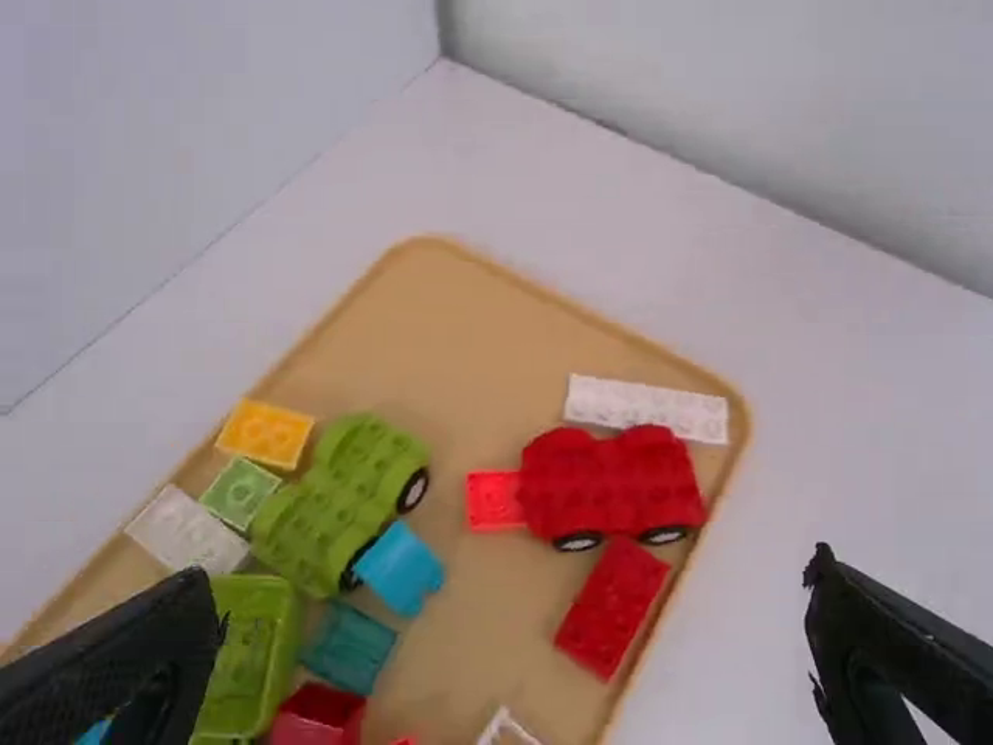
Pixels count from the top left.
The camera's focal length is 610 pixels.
<question>which way does the yellow block at (266, 432) need to move to get to the white block at (644, 410)? left or right?</question>
<answer>right</answer>
<question>The wooden tray at (450, 256) doesn't move. Which way, right or left, does the red block at (616, 610) need to travel in the image to reach it?</question>
<answer>left</answer>
<question>To get the green car at (343, 500) over to the white block at (644, 410), would it have to go right or left in the image?</question>
<answer>right</answer>
<question>Which vertical direction in image space decreases the gripper's distance from the red block at (616, 610)?</question>
<answer>down</answer>
<question>As seen in the frame, should the red block at (616, 610) be carried up or down to reach the wooden tray at (450, 256)?</question>
<answer>up</answer>
<question>Quick one: in the image, is the red block at (616, 610) down or up from the yellow block at (266, 432)?</question>
<answer>down</answer>
